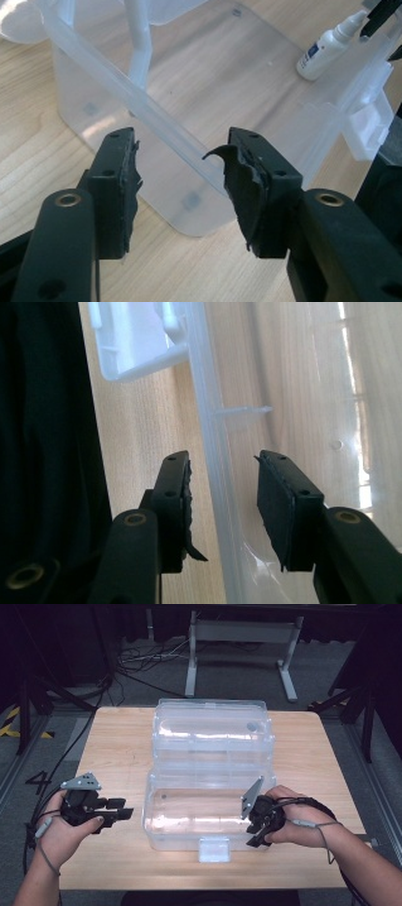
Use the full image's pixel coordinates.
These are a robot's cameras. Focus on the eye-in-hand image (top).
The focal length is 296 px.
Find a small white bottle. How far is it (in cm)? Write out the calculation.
Location: (325, 48)
Edge pixels: (323, 33), (342, 53)
Apparent size = √((342 - 323)² + (53 - 33)²) = 28 px
True size ≈ 2.9 cm
Distance from the camera = focal length × true size / apparent size = 296 × 2.9 / 28 = 30.7 cm
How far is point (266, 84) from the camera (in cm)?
33.4
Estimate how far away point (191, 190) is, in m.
0.248
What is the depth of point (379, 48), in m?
0.239
